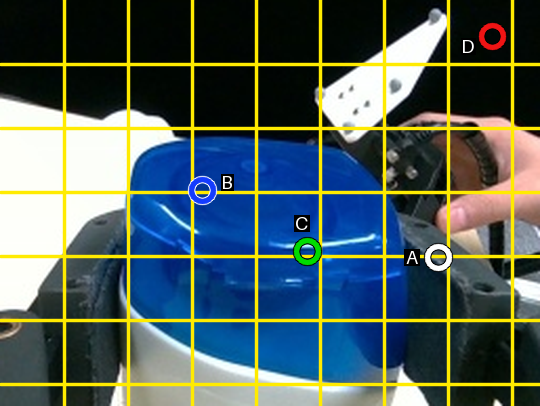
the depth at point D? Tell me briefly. About 106.9 cm from the camera.
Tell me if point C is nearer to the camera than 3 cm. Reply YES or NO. NO.
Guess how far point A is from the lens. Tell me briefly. Roughly 8.4 cm.
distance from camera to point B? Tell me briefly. Depth: 7.9 cm.
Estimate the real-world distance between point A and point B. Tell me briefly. roughly 4.3 cm
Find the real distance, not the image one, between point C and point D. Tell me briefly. Somewhere around 116.8 cm.
